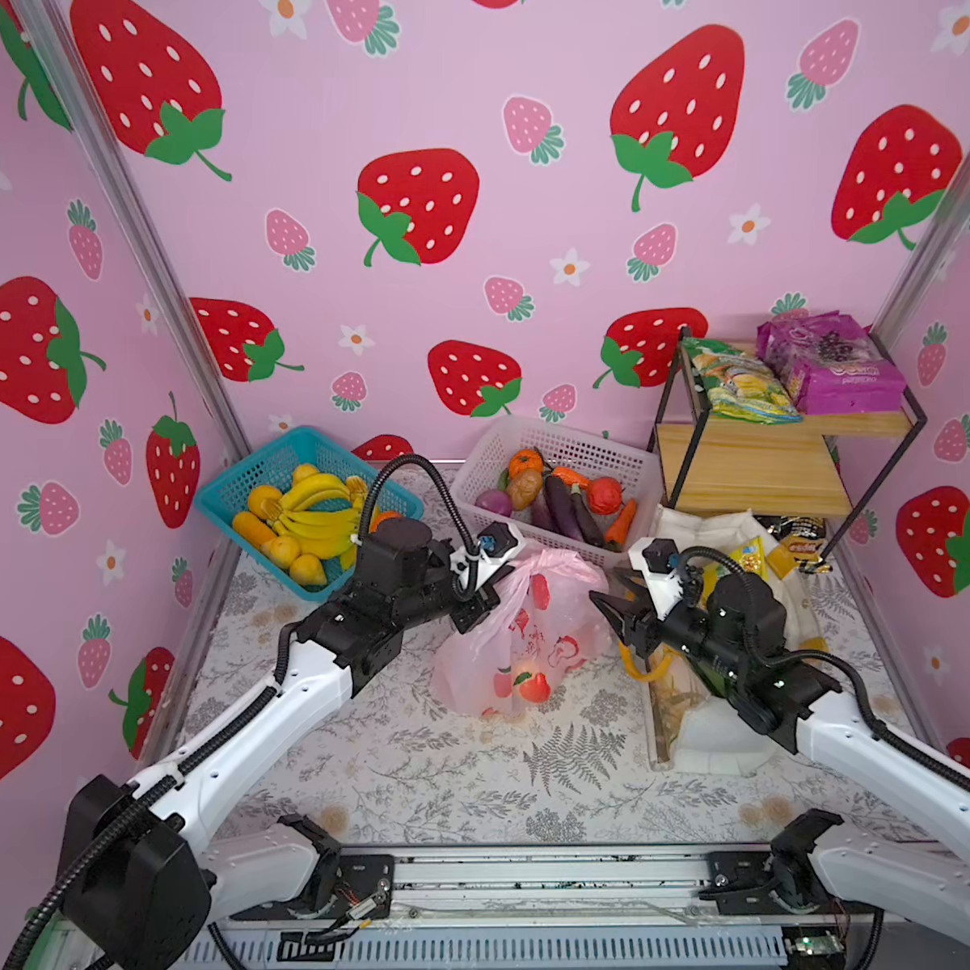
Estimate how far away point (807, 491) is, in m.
0.97
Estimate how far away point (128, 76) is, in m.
0.76
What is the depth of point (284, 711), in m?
0.49
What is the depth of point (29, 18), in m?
0.69
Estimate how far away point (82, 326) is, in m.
0.78
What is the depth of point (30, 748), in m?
0.69
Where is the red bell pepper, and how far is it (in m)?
(605, 495), 1.092 m
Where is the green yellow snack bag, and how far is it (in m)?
(744, 387), 0.802 m
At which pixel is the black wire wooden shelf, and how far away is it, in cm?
(828, 464), 101.4 cm
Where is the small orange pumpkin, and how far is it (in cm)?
(525, 459), 117.7 cm
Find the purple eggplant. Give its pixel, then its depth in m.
(561, 512), 1.113 m
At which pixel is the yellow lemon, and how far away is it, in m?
(304, 568), 1.031 m
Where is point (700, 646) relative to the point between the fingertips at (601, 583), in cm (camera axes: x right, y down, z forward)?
9.5, 6.1, -10.1
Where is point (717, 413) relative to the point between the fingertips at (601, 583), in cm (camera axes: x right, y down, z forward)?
15.5, -22.4, 0.9
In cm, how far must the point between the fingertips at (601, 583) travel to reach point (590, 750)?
27.5
